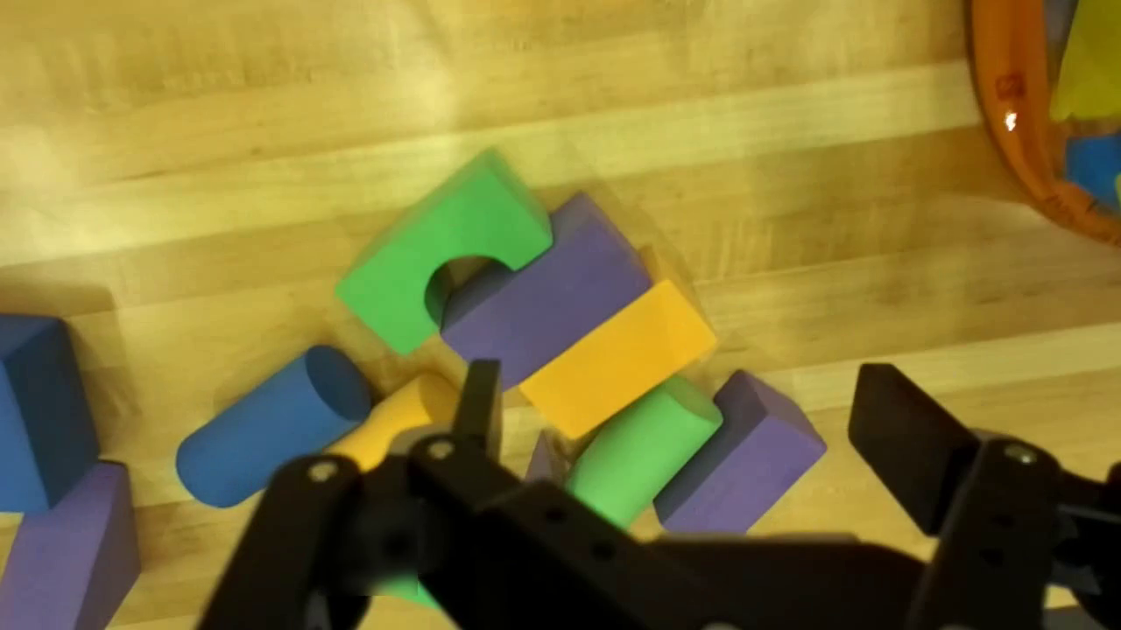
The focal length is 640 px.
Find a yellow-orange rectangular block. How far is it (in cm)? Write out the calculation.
Pixel: (618, 360)
Endpoints: (545, 418), (695, 309)
Size in pixels = √((695 - 545)² + (418 - 309)²) = 185 px
True size ≈ 7.3 cm
Distance from the camera = focal length × true size / size in pixels = 640 × 7.3 / 185 = 25.3 cm
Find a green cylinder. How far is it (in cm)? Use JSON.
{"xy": [645, 448], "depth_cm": 26.3}
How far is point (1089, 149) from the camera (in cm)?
21.5
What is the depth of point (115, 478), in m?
0.306
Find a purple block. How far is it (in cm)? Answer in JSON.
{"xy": [552, 297], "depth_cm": 23.6}
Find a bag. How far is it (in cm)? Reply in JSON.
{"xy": [1007, 52], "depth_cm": 22.7}
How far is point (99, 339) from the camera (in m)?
0.280
